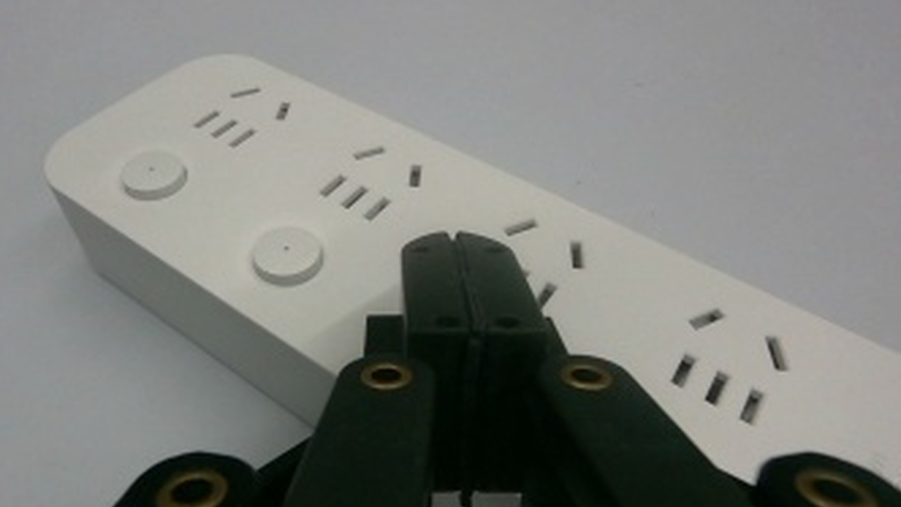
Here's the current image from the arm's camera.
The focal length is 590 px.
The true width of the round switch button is 14 millimeters.
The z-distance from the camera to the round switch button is 121 millimeters.
